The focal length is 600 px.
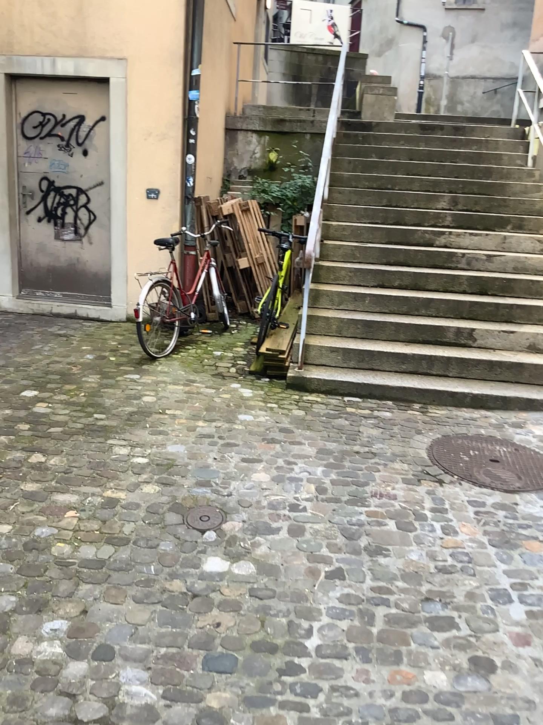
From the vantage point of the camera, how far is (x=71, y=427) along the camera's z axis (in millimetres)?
3543

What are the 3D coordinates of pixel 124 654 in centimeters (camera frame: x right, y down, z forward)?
(-47, 97, 194)

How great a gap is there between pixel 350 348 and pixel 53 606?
9.97 ft

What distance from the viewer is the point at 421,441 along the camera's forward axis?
3.67 meters

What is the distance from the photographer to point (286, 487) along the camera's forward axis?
9.86 ft

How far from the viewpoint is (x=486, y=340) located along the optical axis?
4688 millimetres

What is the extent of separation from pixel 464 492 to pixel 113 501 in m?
1.74

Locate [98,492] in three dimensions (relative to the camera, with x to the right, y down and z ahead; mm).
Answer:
(-818, 658, 2865)

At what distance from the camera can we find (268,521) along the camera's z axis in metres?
2.71

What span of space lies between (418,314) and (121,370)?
2428mm

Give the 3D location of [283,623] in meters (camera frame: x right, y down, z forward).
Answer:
(0.04, 0.94, 2.11)

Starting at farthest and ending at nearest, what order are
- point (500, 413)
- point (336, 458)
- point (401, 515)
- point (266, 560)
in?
point (500, 413) > point (336, 458) > point (401, 515) > point (266, 560)

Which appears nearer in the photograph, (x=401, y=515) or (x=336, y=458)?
(x=401, y=515)

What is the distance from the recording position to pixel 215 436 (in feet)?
11.6

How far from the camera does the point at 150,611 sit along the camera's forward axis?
213 cm

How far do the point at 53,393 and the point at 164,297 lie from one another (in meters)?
1.27

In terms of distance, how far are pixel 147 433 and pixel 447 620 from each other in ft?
6.53

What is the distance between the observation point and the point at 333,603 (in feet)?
7.25

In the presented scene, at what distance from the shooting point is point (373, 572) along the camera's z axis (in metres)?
2.39

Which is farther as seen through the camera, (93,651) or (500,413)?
(500,413)

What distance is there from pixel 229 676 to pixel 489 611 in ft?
3.23

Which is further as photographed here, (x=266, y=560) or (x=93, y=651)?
(x=266, y=560)

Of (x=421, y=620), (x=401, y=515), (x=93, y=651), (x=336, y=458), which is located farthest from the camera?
(x=336, y=458)
